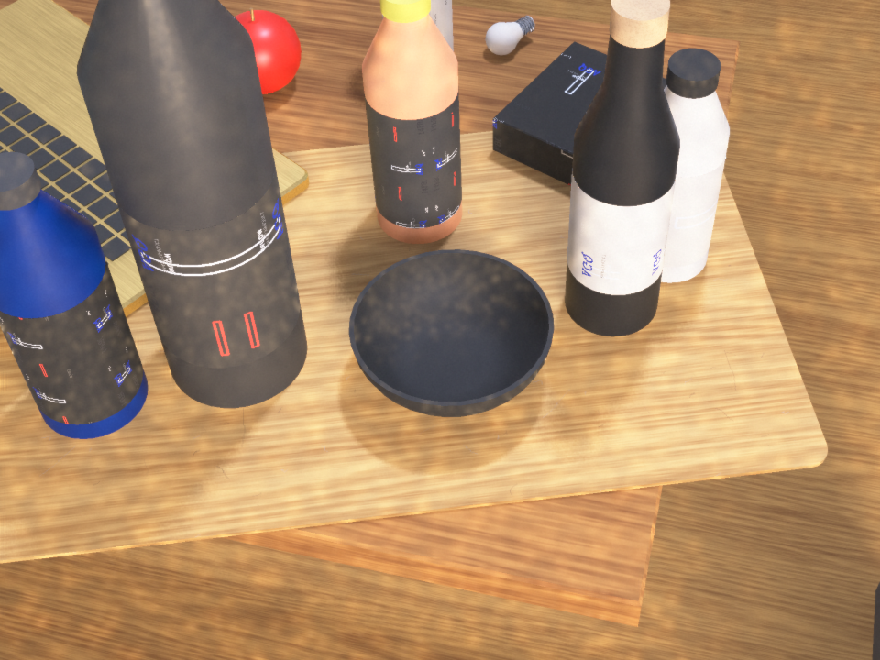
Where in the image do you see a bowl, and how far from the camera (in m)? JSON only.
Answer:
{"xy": [451, 332], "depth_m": 0.813}

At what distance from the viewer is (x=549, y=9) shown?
2345 millimetres

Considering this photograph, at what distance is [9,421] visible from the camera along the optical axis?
30.93 inches

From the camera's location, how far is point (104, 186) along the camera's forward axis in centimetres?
90.0

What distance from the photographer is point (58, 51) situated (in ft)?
3.291

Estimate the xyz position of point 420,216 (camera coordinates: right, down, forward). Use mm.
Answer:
(-13, -75, 850)

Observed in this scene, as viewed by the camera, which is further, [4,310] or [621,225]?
[621,225]

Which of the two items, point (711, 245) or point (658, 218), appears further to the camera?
point (711, 245)

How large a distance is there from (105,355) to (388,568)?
0.203 meters

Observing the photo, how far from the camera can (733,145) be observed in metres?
2.091

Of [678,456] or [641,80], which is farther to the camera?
[678,456]

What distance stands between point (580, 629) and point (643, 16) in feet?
3.413

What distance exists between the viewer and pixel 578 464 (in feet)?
2.461

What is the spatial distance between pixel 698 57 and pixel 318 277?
28.5 cm

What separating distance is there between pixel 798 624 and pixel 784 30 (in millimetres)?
1172

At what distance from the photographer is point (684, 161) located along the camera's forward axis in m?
0.758

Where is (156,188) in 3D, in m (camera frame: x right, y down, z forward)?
(-0.143, -0.072, 0.645)

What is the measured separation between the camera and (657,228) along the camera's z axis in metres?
0.747
